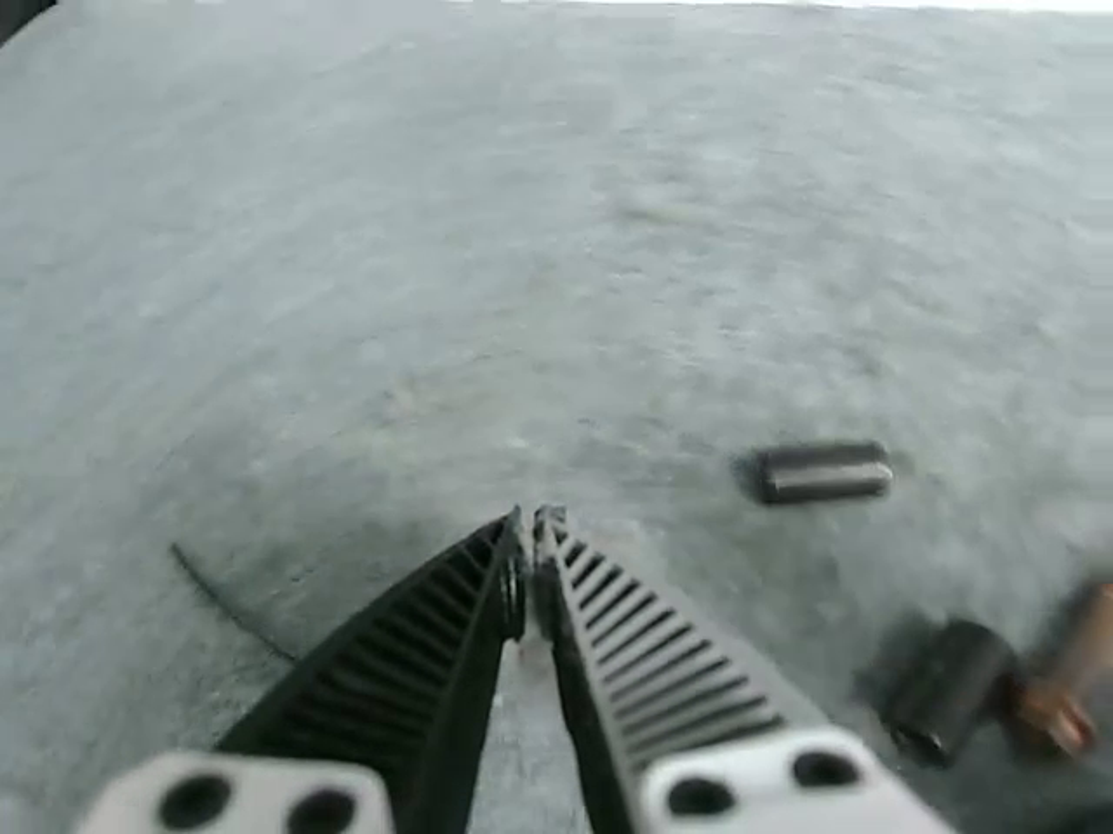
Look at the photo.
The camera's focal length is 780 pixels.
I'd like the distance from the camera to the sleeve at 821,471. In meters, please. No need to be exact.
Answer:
0.22 meters
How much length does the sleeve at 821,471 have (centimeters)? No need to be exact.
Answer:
4 centimeters
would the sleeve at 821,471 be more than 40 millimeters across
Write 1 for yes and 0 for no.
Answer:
0
